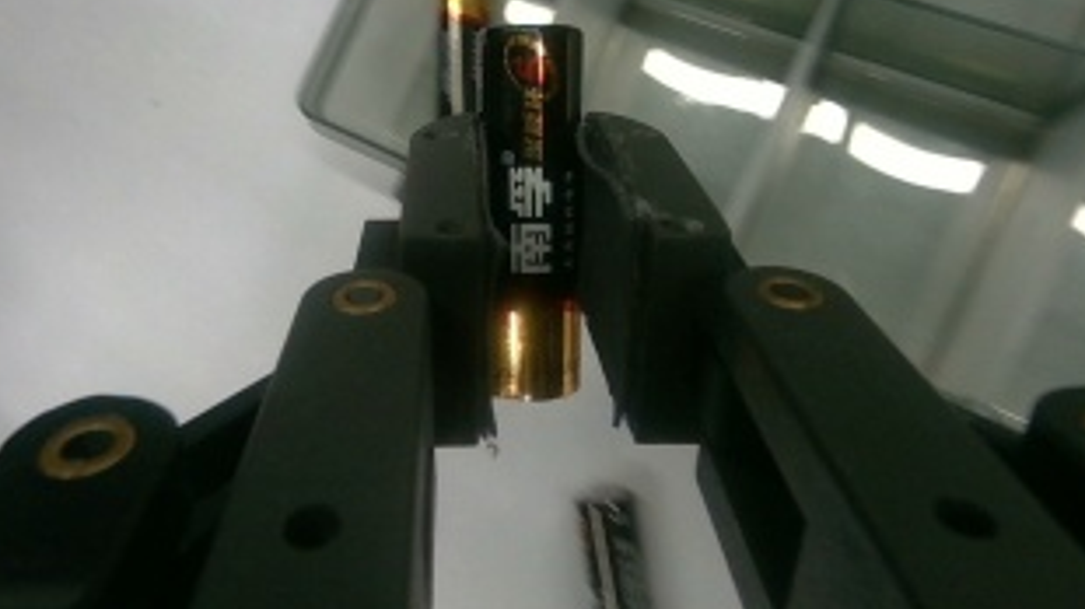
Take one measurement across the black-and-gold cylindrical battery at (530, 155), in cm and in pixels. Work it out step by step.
Actual size ≈ 5.5 cm
Edges: (530, 26), (530, 397)
Size in pixels = 397 - 26 = 371 px
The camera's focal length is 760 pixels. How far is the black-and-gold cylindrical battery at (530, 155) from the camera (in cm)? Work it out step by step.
Distance from the camera = focal length * actual size / size in pixels = 760 * 5.5 / 371 = 11.3 cm
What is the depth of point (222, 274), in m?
0.22
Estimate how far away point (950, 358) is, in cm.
16.0
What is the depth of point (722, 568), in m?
0.17
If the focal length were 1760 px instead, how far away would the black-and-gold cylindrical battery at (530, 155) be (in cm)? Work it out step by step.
Distance from the camera = focal length * actual size / size in pixels = 1760 * 5.5 / 371 = 26.1 cm
